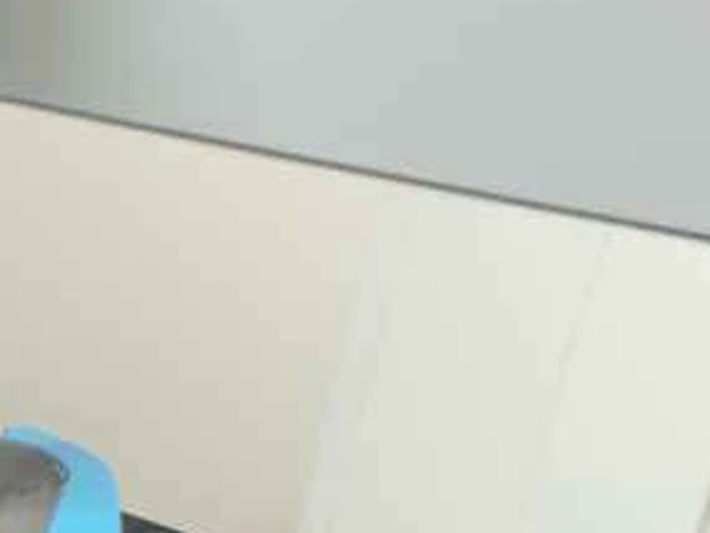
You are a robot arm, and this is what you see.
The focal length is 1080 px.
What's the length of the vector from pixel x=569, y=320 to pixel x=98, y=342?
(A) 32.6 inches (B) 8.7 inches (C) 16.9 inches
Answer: (A)
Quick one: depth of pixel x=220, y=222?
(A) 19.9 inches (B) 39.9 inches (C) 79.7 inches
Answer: (B)
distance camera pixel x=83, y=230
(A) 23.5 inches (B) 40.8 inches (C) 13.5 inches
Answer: (B)
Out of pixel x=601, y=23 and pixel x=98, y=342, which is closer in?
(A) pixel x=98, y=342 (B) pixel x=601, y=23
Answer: (B)
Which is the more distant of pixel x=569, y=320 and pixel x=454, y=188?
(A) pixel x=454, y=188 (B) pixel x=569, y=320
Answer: (B)
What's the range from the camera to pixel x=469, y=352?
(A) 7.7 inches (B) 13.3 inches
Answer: (B)
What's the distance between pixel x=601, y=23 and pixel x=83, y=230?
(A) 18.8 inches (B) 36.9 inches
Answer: (B)
